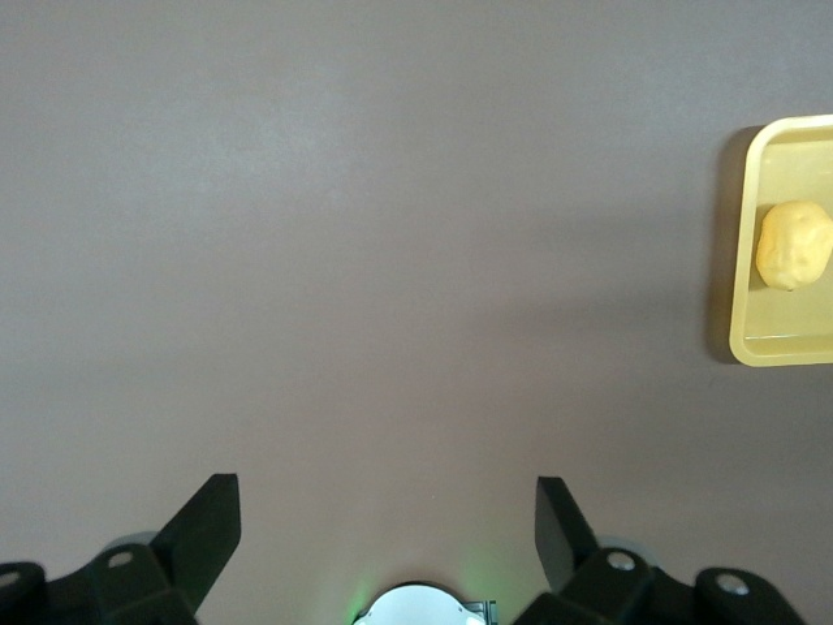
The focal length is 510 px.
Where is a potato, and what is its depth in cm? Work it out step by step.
Position in the image: (793, 246)
Endpoints: (793, 201), (793, 289)
Apparent size = 289 - 201 = 88 px
True size ≈ 9.0 cm
Distance from the camera = focal length * true size / apparent size = 510 * 9.0 / 88 = 52.2 cm
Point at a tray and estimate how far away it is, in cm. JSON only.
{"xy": [742, 344], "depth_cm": 56.0}
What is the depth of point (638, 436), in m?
0.614
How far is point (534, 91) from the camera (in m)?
0.520
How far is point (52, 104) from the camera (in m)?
0.547
